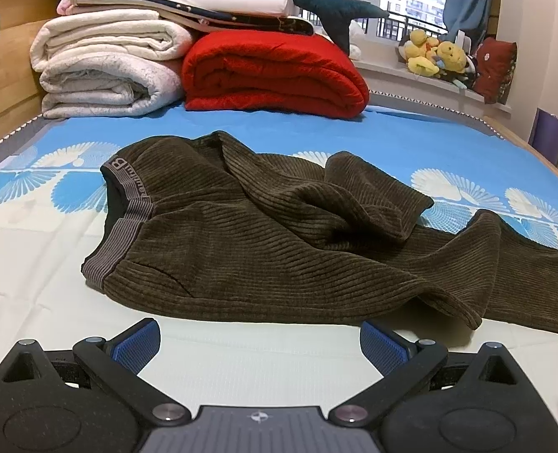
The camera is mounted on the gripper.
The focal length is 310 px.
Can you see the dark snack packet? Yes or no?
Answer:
No.
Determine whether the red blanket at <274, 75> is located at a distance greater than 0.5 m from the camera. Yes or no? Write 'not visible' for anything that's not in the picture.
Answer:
Yes.
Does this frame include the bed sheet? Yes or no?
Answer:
Yes.
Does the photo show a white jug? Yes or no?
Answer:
No.
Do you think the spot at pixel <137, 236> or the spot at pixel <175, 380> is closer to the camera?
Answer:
spot at pixel <175, 380>
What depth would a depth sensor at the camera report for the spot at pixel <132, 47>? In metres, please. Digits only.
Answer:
0.786
